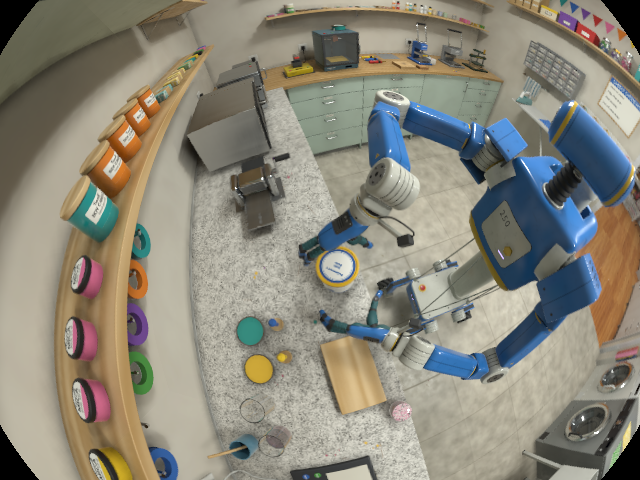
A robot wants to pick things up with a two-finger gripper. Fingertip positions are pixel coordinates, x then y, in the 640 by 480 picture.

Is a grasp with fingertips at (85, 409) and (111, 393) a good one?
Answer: Yes

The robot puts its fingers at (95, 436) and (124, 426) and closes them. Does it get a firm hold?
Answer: No

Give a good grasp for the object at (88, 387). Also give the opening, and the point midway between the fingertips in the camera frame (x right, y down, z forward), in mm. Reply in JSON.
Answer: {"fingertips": [[91, 370], [104, 430]], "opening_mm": 74, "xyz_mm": [-253, 182, 109]}

